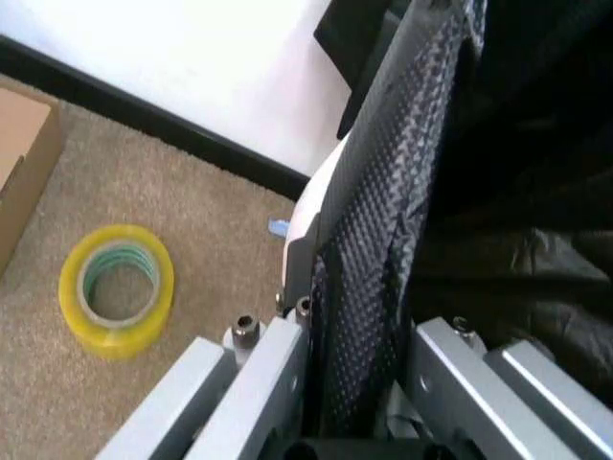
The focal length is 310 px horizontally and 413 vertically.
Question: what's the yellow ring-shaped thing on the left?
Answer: a roll of tape

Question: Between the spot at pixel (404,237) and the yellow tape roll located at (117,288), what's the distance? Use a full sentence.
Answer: The distance separating the spot at pixel (404,237) and the yellow tape roll located at (117,288) is roughly 429 millimeters.

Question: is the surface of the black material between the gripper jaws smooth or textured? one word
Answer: Textured

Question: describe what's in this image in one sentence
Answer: A gripper with light grey metal jaws is at a textured black sheet-like material, with a yellow tape roll and part of a cardboard box on a speckled brown surface to the left.

